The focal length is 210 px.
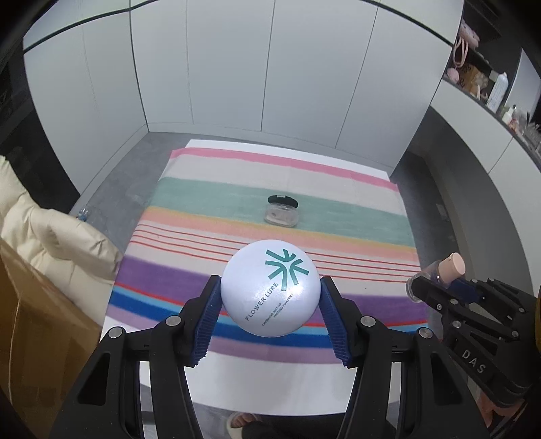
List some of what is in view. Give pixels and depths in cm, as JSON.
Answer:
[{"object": "black lid", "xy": [282, 201], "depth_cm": 34.3}, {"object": "white table", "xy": [271, 382], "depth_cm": 22.2}, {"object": "striped cloth", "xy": [210, 196], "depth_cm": 38.3}]

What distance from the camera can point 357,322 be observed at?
7.3 centimetres

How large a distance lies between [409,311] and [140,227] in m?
0.511

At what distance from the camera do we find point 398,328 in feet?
0.885

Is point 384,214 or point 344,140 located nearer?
point 384,214

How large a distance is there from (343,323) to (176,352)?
0.065 m

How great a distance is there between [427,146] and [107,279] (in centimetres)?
225.7

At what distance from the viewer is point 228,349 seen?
0.243 meters

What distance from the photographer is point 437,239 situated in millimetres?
980

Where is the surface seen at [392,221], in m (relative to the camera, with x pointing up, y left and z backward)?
(0.014, -0.271, -0.398)

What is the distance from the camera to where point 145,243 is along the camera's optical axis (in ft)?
1.020

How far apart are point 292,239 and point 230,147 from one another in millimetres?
284

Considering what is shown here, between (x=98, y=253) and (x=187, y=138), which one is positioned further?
(x=187, y=138)

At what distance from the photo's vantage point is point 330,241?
1.159 feet

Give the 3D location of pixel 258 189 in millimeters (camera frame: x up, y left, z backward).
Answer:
(76, 22, -405)

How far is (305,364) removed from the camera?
0.239 metres

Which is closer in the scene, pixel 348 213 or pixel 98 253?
pixel 98 253

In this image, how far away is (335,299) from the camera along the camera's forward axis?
0.091 meters
